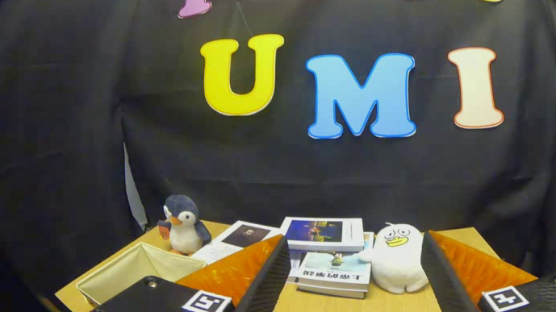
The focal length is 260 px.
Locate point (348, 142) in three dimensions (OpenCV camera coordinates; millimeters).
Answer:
(226, -50, 836)

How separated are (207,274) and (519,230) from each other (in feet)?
3.341

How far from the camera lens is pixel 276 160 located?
944 millimetres

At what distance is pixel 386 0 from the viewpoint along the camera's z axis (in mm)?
676

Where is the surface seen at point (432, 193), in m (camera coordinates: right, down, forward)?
(0.501, 0.156, 0.761)

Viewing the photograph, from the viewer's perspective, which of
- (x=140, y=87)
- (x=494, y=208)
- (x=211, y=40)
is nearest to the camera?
(x=494, y=208)

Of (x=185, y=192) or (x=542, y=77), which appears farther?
(x=185, y=192)

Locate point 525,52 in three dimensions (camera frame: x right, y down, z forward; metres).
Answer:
(0.788, -0.395, 0.516)

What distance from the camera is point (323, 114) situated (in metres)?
0.844

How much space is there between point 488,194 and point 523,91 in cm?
43.0

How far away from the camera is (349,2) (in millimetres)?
725

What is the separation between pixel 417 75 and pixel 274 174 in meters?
0.625

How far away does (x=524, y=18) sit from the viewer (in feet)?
1.583

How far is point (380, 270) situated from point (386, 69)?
66.6cm

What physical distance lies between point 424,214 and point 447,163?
0.723ft

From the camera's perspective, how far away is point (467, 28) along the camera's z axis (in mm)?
598

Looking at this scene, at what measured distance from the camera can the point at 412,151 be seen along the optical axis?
2.500ft

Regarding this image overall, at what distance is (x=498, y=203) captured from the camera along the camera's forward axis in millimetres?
647

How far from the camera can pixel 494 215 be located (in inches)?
25.71

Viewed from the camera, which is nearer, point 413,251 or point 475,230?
point 413,251

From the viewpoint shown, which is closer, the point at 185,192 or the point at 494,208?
the point at 494,208

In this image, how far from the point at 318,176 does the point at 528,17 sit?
103.0cm

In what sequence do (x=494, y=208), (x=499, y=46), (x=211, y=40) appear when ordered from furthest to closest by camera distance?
(x=211, y=40) > (x=494, y=208) > (x=499, y=46)
